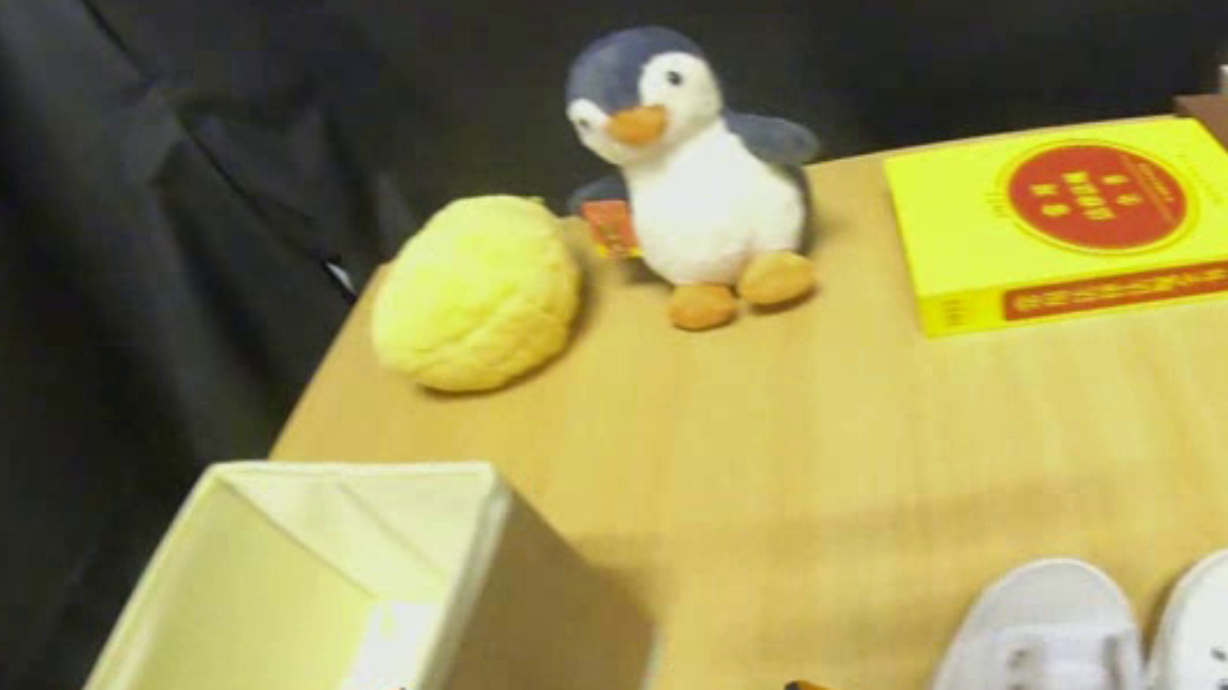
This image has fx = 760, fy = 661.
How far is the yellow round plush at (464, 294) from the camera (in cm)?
52.8
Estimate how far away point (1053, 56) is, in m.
0.497
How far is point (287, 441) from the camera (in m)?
0.637
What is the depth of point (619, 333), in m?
0.538
